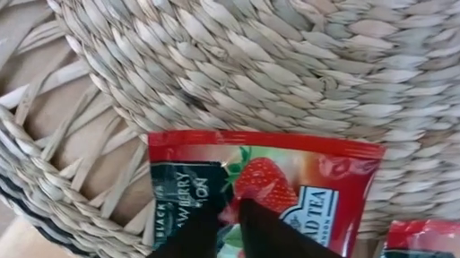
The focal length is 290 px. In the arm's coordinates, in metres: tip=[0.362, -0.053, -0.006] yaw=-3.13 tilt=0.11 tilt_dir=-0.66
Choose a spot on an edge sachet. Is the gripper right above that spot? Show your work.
Edge sachet: at (292, 193)
Spot straight below the gripper: (231, 215)
Error right in the picture ~ 0.020 m
Error up in the picture ~ 0.013 m
Picture right, in the arm's axes = (cos(yaw), sin(yaw)) = (cos(-3.13), sin(-3.13)) = (-1.000, -0.012)
Picture up, in the arm's axes = (-sin(yaw), cos(yaw)) = (0.012, -1.000)
Move = error right * picture right + error up * picture up = 0.020 * (-1.000, -0.012) + 0.013 * (0.012, -1.000) = (-0.020, -0.013) m
New position = tip + move = (0.362, -0.053) + (-0.020, -0.013) = (0.342, -0.066) m
Distance to move = sqrt((-0.020)**2 + (-0.013)**2) = 0.024 m
Lined up (within 0.02 m)? 0.024 >= 0.02, so no
